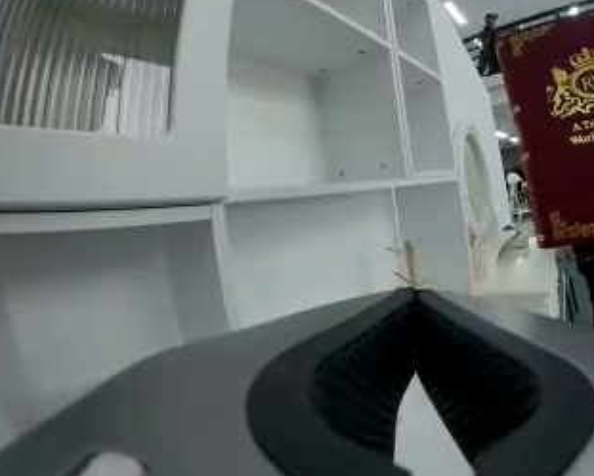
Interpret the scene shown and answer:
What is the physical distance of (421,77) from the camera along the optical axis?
0.669 metres

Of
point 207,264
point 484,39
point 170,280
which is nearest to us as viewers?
point 207,264

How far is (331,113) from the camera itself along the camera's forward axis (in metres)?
0.683

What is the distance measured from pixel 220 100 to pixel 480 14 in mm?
6117

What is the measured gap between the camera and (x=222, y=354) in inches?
3.42

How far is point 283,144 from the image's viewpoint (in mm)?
648

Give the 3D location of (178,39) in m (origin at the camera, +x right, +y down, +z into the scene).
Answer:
(-0.137, -0.190, 0.264)

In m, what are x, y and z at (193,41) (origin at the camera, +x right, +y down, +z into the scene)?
(-0.124, -0.195, 0.272)

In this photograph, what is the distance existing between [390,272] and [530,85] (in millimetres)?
796

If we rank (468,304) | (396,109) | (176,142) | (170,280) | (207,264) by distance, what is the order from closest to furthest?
(468,304), (176,142), (207,264), (170,280), (396,109)

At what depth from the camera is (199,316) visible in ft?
1.334

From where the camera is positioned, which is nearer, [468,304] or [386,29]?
[468,304]

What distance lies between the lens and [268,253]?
645 millimetres

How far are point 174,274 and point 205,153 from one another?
223 mm

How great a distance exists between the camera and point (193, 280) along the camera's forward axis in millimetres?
390

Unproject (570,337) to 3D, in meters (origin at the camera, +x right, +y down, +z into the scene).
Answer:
(0.071, 0.034, 0.058)

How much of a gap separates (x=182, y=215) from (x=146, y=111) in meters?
0.102

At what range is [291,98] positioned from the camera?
651mm

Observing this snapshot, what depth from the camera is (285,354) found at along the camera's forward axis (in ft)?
0.272

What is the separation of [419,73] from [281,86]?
0.374 metres

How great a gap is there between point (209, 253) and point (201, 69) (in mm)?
193

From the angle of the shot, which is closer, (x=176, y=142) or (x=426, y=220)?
(x=176, y=142)
